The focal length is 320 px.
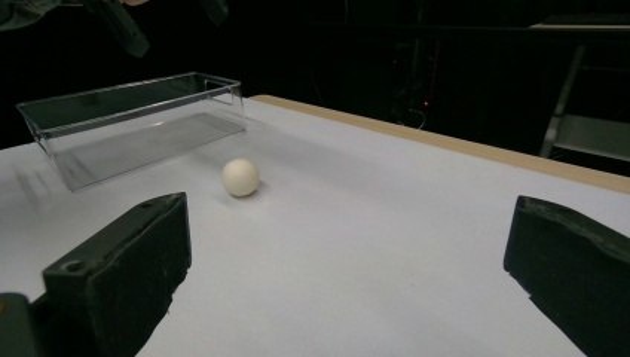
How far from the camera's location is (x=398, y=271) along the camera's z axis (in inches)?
9.68

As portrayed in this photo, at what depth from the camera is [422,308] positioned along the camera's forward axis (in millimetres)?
216

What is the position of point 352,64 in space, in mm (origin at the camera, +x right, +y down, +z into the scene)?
(164, -485, 1377)

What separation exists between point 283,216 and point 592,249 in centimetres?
26.5

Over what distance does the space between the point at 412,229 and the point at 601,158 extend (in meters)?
1.730

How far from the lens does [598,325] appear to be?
6.8cm

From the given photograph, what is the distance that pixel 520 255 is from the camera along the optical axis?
8.7 cm

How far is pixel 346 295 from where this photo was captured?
0.750 ft

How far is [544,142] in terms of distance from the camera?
1.415 m

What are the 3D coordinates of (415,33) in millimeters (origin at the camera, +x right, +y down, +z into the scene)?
(330, -474, 1054)

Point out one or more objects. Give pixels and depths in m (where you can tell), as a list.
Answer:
- ball [241, 177]: 0.330 m
- clear plastic bin [134, 124]

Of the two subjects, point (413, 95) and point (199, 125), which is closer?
point (199, 125)

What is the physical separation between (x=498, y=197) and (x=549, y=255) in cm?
28.0

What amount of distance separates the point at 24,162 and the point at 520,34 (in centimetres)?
117.0

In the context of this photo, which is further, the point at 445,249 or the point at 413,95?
the point at 413,95

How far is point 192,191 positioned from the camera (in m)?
0.367

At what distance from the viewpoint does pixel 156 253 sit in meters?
0.071

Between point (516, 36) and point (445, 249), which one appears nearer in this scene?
point (445, 249)
